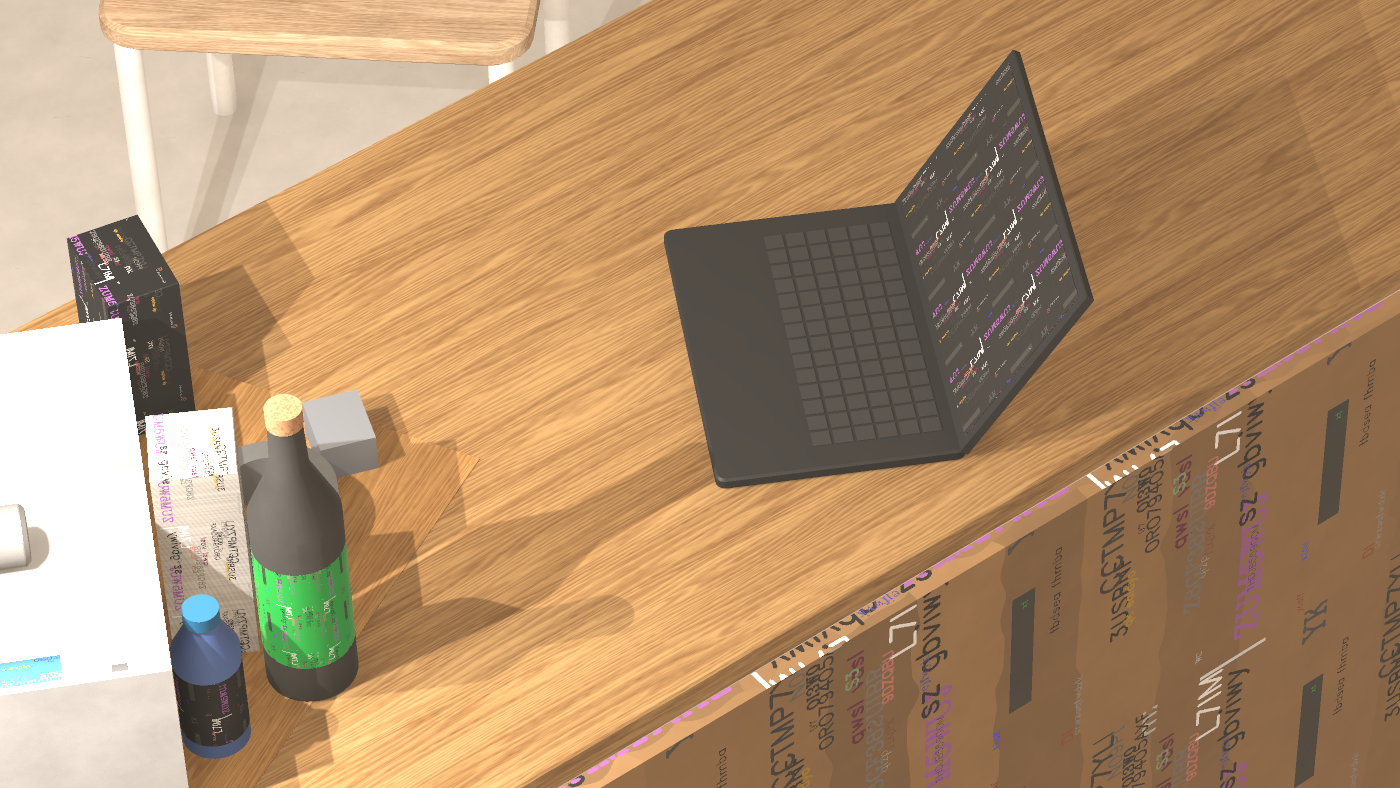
Depth-wise, how much farther is the surface at 162,245 than the laptop at pixel 884,307? In cm, please. Answer: 89 cm
So how far away from us is the box at pixel 202,517 in this picture? In cm, please. Answer: 411 cm
Let me know the depth of the surface at 286,610. In cm, please. Answer: 411 cm
Say the depth of the bottle at pixel 209,681. In cm, please. Answer: 408 cm
